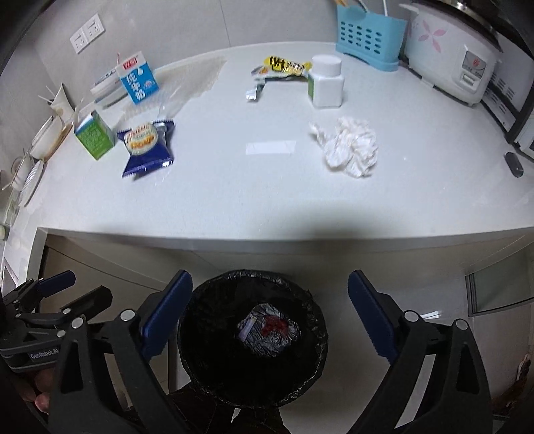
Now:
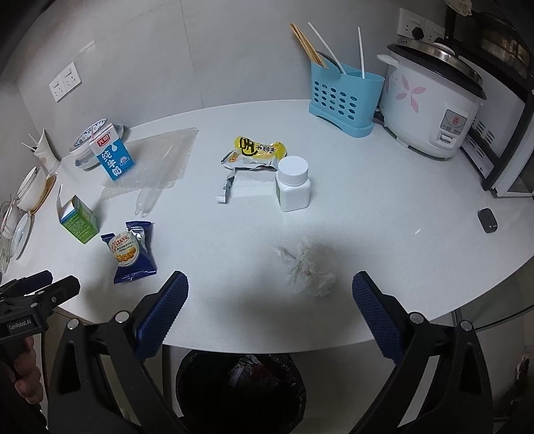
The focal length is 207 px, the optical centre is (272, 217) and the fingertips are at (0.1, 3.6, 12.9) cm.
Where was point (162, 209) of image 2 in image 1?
[186, 113]
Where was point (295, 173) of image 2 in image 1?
[329, 62]
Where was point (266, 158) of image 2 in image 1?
[297, 72]
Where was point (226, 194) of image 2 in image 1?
[256, 94]
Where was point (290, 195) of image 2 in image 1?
[324, 87]
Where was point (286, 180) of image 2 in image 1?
[320, 70]
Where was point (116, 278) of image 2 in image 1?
[127, 169]
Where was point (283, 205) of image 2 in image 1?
[316, 98]
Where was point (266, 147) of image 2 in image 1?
[296, 64]
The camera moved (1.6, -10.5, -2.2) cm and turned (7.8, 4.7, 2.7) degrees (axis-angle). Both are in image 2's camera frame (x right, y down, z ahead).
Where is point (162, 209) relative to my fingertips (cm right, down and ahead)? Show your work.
Match in image 1: (186, 113)
Lens distortion: too large to triangulate
Depth by eye ~ 30.3 cm
Right of the camera ~ -18.0 cm
Down from the camera ~ -1.3 cm
From the fingertips = (right, down, depth) - fingertips = (-18.0, -1.3, 30.3) - (0.1, 3.6, 12.9) = (-18.1, -4.9, 17.4) cm
If I closed now, would that point be between the fingertips? no
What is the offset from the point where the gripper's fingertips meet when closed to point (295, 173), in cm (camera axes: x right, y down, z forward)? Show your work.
Match in image 1: (329, 62)
Lens distortion: too large to triangulate
Depth by eye ~ 23.5 cm
Right of the camera ~ 2.7 cm
Down from the camera ~ -5.2 cm
From the fingertips = (right, down, depth) - fingertips = (2.7, -5.2, 23.5) - (0.1, 3.6, 12.9) = (2.6, -8.8, 10.6) cm
If I closed now, would that point be between the fingertips? no
